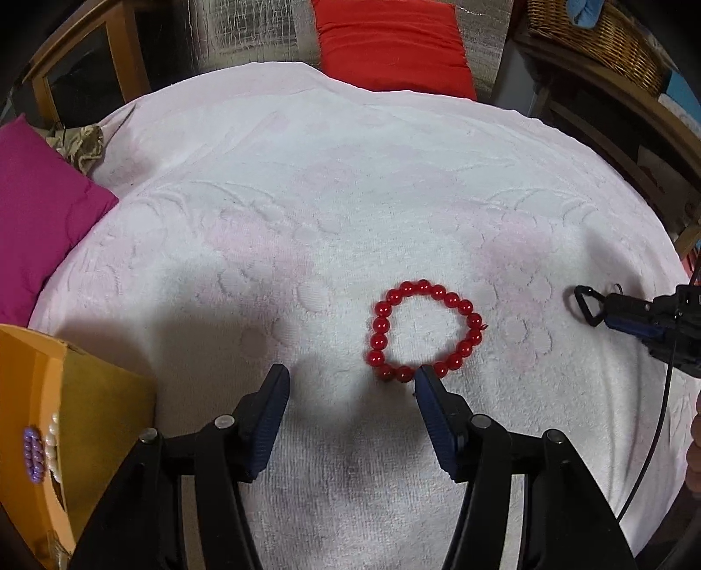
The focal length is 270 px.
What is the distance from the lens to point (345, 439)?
0.368ft

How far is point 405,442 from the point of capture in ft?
0.368

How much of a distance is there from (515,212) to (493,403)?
0.149 m

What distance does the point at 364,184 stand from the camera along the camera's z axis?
19.8cm

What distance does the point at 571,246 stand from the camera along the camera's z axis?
0.535ft

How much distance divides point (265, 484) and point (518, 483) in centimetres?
12.5

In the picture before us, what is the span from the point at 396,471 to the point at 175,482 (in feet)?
0.303

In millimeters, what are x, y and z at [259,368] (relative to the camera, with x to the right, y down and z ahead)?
(-46, 34, 127)

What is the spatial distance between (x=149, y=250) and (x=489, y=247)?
0.832 ft

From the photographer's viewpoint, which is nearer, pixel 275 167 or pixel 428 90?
pixel 275 167

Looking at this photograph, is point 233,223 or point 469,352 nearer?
point 469,352

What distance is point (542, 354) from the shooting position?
0.421ft

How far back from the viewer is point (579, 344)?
0.128 metres

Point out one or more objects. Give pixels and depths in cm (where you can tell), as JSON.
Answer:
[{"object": "white towel", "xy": [351, 197], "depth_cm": 18.8}, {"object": "red bead bracelet", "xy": [424, 331]}]

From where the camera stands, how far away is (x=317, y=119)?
0.916 feet

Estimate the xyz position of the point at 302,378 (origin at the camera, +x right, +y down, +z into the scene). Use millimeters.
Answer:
(-24, 38, 127)

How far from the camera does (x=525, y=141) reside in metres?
0.286

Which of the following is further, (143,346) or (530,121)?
(530,121)
